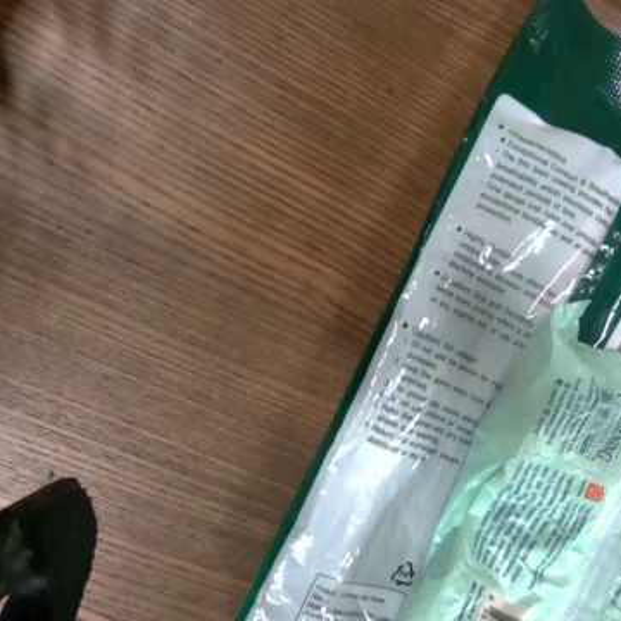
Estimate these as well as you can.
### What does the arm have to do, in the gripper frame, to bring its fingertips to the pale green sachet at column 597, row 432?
Right: 58 millimetres, down: 23 millimetres, forward: 50 millimetres.

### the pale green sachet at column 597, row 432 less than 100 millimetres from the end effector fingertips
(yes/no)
Yes.

